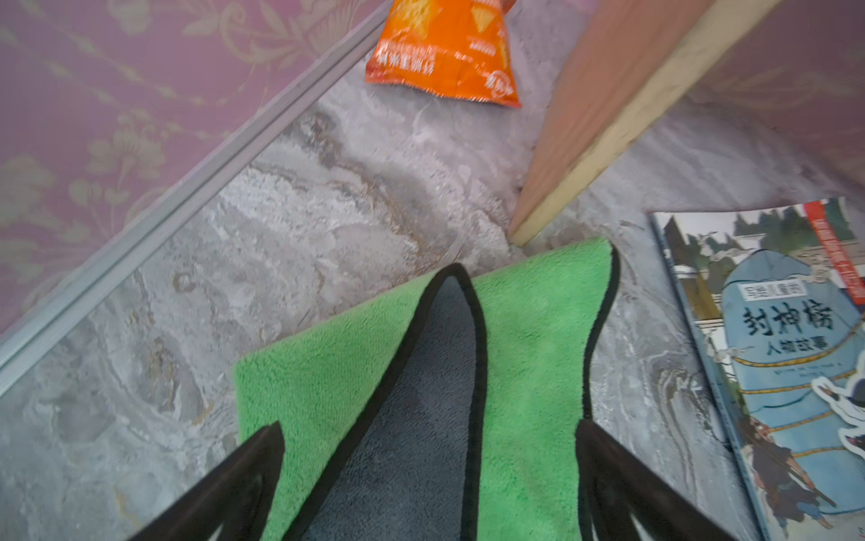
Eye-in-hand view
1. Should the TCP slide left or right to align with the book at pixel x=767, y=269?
Right
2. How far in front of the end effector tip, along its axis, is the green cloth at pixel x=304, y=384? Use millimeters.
51mm
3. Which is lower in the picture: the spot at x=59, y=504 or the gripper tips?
The spot at x=59, y=504
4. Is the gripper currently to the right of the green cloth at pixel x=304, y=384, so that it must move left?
Yes
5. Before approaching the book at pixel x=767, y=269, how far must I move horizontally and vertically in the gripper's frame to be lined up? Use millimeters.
283mm to the right and 28mm down
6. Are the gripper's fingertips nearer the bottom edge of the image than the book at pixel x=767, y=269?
Yes
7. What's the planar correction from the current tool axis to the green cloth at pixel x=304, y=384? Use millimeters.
64mm to the left and 33mm down
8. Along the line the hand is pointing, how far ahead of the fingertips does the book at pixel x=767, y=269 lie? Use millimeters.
161mm
